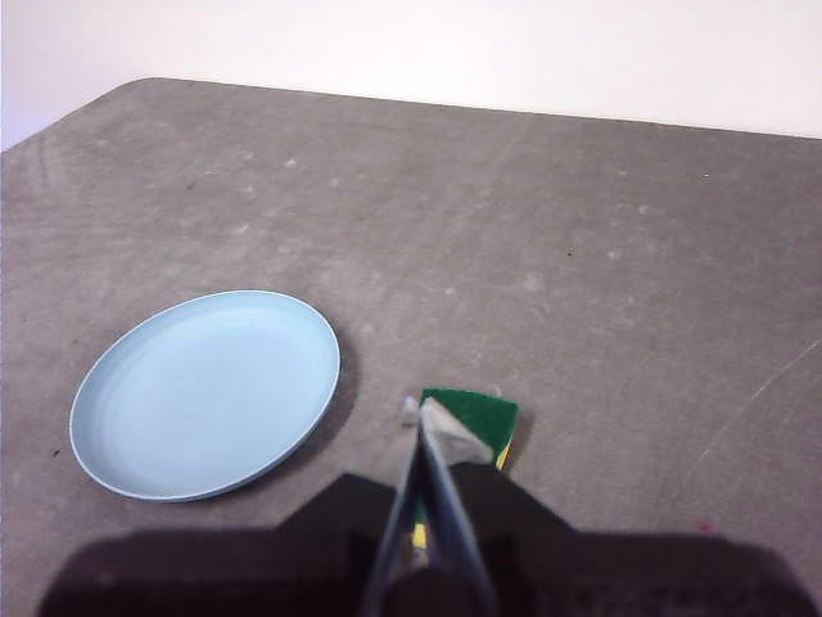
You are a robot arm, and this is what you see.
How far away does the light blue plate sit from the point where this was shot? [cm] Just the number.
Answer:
45.4
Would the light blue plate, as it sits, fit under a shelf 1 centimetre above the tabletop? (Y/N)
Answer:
N
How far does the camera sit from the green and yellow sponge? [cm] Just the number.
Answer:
38.8
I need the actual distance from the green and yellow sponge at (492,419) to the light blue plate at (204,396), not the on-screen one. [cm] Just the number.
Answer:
22.7
